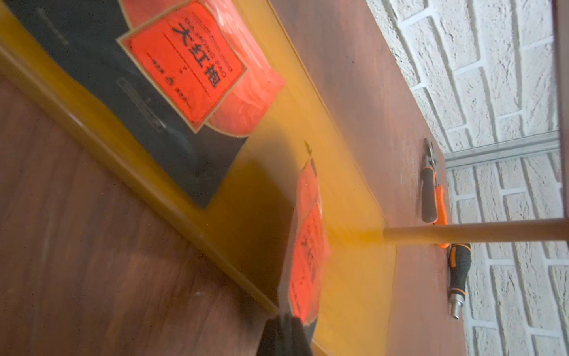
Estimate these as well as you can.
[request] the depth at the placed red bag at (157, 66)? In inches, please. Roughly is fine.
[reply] 4
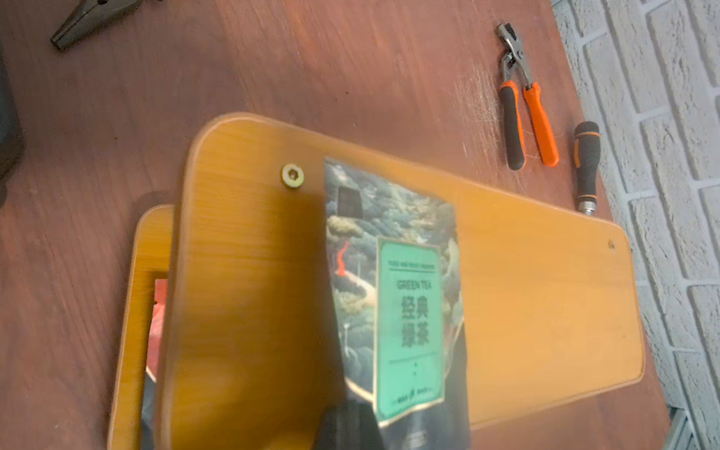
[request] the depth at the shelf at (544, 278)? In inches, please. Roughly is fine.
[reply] 8
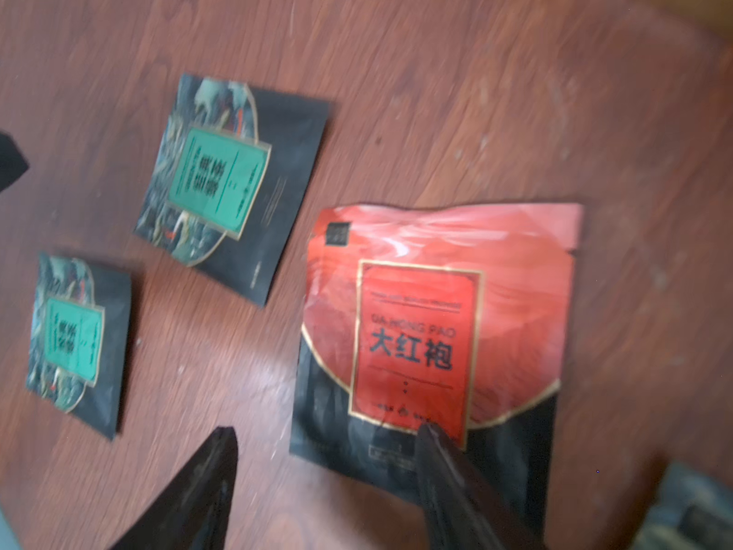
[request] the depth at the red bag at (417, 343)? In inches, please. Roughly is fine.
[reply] 4
